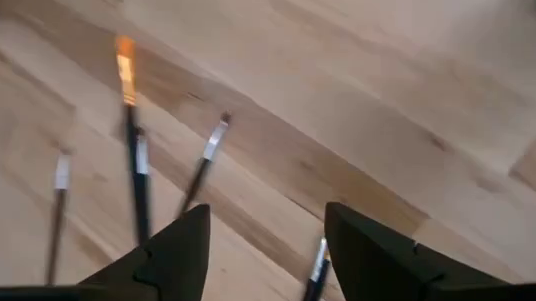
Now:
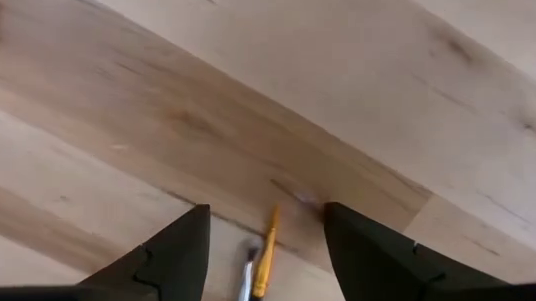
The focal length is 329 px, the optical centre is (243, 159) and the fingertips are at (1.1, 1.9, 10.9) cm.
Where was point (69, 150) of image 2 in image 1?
[250, 175]
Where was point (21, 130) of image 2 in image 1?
[233, 164]
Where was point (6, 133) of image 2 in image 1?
[226, 164]
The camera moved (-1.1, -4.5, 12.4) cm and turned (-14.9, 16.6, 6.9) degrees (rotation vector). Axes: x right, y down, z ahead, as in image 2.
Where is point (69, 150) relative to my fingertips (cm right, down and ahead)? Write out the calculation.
Same point in image 1: (250, 175)
Lens distortion: small
With the camera's turn undone = (250, 175) rotated by (14.9, -16.6, -6.9) degrees = (148, 92)
Parallax in x = 148 − 69 = 79 px
Pixels from centre = 148 − 243 = -95 px
Depth = (focal length × move right − pixels from centre × move ahead) ÷ parallax = (329 × (-1.1) − (-95) × 12.4) ÷ 79 = (-361.9 − (-1178)) ÷ 79 = 816.1 ÷ 79 = 10.3 cm
Right of the camera = (x − centre x) × depth ÷ focal length = (69 − 243) × 10.3 ÷ 329 = -5.4 cm
Down from the camera = (y − centre y) × depth ÷ focal length = (150 − 159) × 10.3 ÷ 329 = -0.3 cm
From the fingertips = (right, down, depth) − fingertips = (-5.4, -0.3, 10.3) − (1.1, 1.9, 10.9) = (-6.5, -2.2, -0.6) cm
Would the fingertips close on that exact spot? no
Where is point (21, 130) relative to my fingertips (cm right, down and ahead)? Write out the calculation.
Same point in image 1: (233, 164)
Lens distortion: small
With the camera's turn undone = (233, 164) rotated by (14.9, -16.6, -6.9) degrees = (127, 82)
Parallax in x = 127 − 21 = 106 px
Pixels from centre = 127 − 243 = -116 px
Depth = (focal length × move right − pixels from centre × move ahead) ÷ parallax = (329 × (-1.1) − (-116) × 12.4) ÷ 106 = (-361.9 − (-1438.4)) ÷ 106 = 1076.5 ÷ 106 = 10.2 cm
Right of the camera = (x − centre x) × depth ÷ focal length = (21 − 243) × 10.2 ÷ 329 = -6.9 cm
Down from the camera = (y − centre y) × depth ÷ focal length = (130 − 159) × 10.2 ÷ 329 = -0.9 cm
From the fingertips = (right, down, depth) − fingertips = (-6.9, -0.9, 10.2) − (1.1, 1.9, 10.9) = (-8.0, -2.8, -0.7) cm
Would the fingertips close on that exact spot? no
